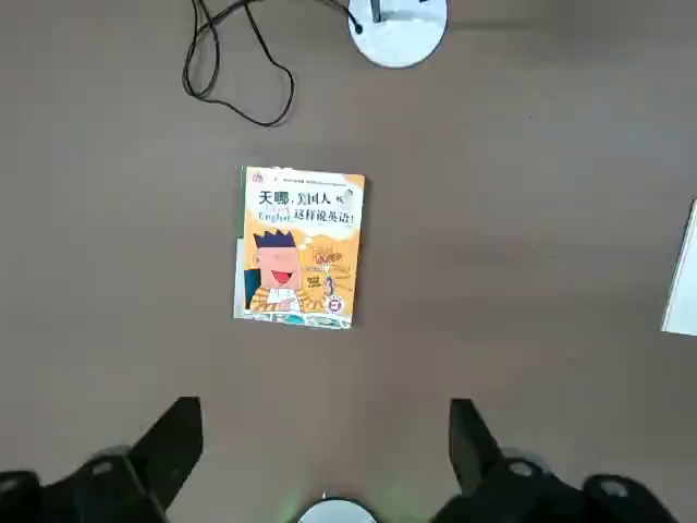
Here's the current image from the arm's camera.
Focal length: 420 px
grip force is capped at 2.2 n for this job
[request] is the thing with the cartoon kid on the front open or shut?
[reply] shut
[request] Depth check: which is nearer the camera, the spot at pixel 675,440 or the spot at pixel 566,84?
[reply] spot at pixel 566,84
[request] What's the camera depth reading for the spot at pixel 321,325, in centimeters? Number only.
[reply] 67.2
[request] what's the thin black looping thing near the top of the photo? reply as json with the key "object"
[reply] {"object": "cable"}
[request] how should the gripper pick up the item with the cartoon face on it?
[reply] grip opposite edges, keep it level
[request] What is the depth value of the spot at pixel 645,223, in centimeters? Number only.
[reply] 65.5
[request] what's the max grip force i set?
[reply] 2.2 n
